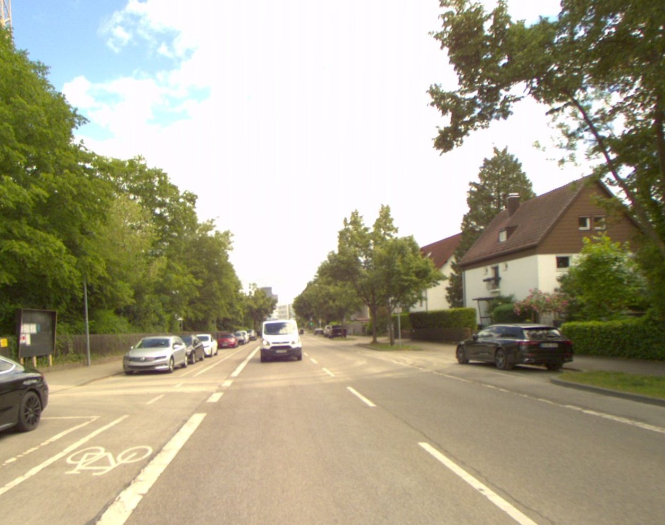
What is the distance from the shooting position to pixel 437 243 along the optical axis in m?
63.9

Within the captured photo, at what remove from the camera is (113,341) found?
79.0 ft

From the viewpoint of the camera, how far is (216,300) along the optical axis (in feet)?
172

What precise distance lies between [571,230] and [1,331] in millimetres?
33698

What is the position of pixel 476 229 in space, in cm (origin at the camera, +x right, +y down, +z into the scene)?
(1333, -279, 4937)

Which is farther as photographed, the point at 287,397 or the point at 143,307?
the point at 143,307

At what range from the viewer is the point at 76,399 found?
11.5 metres

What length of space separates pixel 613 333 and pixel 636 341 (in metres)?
1.02

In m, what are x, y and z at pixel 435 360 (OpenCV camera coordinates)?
(4.28, 4.25, 21.09)

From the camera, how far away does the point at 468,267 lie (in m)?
43.2

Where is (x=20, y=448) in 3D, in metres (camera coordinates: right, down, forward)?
(-4.64, 2.73, 6.33)

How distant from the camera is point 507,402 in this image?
9.82 metres

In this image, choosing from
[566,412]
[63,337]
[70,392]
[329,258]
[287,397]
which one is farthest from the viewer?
[329,258]

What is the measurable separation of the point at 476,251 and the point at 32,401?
130 ft

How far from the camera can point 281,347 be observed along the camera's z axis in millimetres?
23008

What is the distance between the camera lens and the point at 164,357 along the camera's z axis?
17.1m

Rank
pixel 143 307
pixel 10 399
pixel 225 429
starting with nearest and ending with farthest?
pixel 10 399 < pixel 225 429 < pixel 143 307

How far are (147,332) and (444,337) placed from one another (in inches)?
795

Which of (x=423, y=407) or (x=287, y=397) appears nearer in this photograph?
(x=423, y=407)

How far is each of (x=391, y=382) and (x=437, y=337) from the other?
23014 mm

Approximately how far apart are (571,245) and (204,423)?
1272 inches

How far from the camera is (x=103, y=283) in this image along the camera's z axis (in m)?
21.6

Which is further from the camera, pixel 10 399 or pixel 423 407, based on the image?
pixel 423 407
